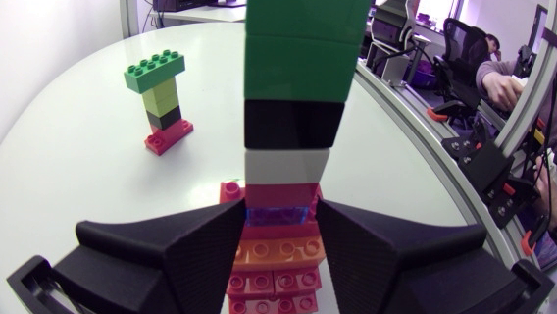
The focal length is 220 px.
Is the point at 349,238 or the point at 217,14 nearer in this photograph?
the point at 349,238

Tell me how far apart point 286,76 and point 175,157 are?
21.1 centimetres

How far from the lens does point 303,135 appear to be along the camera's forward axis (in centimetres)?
9.6

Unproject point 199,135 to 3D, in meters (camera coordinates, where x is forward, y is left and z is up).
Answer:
(0.274, 0.102, 0.026)

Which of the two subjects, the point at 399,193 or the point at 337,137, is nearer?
the point at 399,193

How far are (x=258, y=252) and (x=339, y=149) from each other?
177 mm

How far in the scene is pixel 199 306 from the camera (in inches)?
2.73

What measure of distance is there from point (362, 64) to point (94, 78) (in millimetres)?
629

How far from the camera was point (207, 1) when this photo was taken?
1069mm

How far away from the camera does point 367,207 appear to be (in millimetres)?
222

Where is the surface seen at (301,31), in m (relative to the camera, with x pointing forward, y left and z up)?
(0.065, -0.008, 0.041)

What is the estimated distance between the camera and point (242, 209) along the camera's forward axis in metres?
0.128

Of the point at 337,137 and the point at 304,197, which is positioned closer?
the point at 304,197

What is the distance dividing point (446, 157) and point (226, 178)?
0.949 feet

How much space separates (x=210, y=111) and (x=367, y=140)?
0.763ft

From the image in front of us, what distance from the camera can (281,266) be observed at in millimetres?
157

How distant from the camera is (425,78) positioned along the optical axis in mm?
2063

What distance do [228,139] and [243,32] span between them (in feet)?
1.729

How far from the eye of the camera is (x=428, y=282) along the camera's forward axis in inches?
1.69

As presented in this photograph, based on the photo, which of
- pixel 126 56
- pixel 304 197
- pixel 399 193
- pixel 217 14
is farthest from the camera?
pixel 217 14

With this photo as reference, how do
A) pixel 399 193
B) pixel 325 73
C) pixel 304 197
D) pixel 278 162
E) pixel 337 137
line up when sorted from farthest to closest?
pixel 337 137, pixel 399 193, pixel 304 197, pixel 278 162, pixel 325 73

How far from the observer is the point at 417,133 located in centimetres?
30.5

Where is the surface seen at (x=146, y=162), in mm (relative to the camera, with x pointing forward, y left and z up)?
(232, 157, -8)
